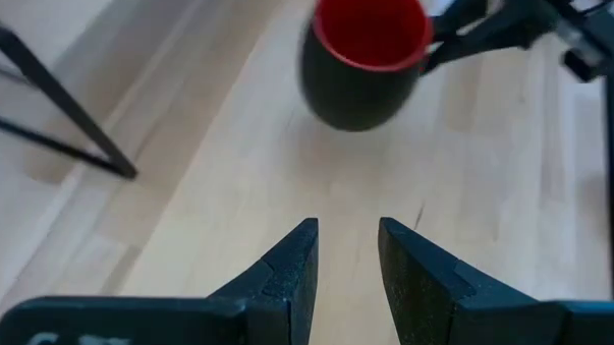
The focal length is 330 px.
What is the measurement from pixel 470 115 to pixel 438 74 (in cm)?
6.7

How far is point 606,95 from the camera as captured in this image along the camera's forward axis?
1.506 ft

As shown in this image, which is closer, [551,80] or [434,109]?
[434,109]

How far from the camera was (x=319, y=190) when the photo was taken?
0.337 metres

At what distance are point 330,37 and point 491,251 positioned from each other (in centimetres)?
27.3

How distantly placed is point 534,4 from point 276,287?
288 millimetres

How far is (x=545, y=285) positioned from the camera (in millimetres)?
338

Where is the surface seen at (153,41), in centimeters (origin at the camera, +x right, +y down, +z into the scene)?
(-17.2, -14.7, 37.1)

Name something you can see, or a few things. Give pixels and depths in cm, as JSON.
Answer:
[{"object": "red-lined mug", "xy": [367, 56], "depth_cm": 28.7}]

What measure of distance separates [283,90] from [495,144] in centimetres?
26.4

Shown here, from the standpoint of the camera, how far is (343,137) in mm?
364

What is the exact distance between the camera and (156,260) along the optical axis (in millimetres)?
290

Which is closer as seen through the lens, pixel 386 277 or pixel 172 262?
pixel 386 277

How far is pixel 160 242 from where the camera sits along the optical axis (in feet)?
0.972

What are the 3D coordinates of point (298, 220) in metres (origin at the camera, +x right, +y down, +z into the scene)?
(-0.008, 0.047, 0.323)

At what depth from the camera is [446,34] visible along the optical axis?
27.7 cm

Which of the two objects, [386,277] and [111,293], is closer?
[386,277]

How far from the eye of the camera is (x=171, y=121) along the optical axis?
34.0cm
